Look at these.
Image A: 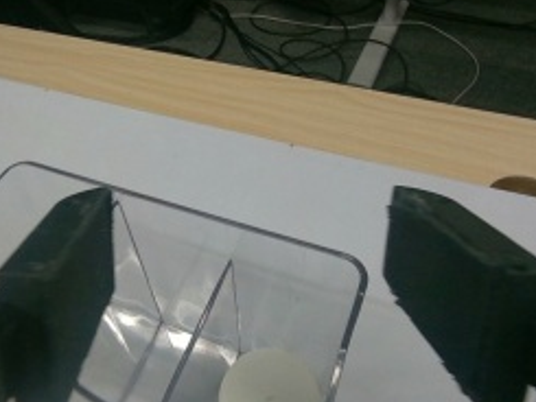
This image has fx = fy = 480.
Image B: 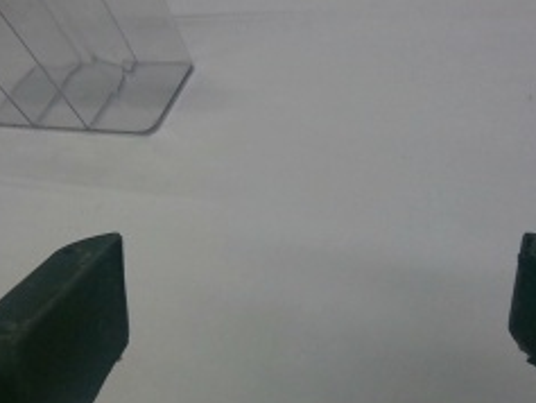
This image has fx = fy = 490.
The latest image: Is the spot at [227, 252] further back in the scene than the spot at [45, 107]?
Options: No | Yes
No
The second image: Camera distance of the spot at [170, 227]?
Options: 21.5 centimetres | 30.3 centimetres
21.5 centimetres
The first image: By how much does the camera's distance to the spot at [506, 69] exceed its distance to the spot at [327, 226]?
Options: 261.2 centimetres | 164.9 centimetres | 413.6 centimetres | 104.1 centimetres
104.1 centimetres
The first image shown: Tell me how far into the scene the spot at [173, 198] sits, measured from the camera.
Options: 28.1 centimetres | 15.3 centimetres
28.1 centimetres
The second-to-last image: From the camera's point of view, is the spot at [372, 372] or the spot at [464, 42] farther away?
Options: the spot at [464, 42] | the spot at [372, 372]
the spot at [464, 42]
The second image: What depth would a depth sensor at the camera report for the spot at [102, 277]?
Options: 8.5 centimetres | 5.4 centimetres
8.5 centimetres
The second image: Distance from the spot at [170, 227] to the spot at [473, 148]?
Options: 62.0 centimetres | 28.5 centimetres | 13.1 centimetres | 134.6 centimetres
13.1 centimetres
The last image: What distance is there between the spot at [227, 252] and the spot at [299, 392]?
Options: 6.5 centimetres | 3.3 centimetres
6.5 centimetres
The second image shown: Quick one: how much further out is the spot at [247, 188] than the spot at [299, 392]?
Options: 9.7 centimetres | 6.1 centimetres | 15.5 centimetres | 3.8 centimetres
6.1 centimetres
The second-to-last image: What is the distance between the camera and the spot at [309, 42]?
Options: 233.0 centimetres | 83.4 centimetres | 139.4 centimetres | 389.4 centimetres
139.4 centimetres
